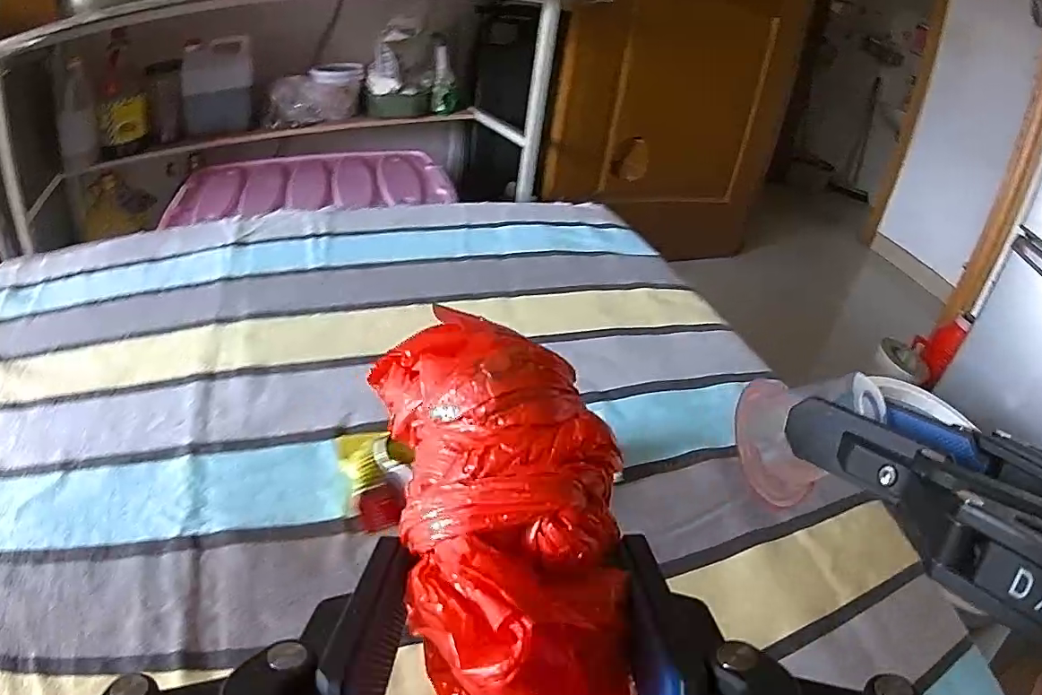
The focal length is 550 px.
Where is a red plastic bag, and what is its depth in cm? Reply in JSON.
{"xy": [513, 589], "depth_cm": 8.8}
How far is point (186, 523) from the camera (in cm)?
19.4
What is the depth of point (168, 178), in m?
0.98
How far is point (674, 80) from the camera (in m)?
1.15
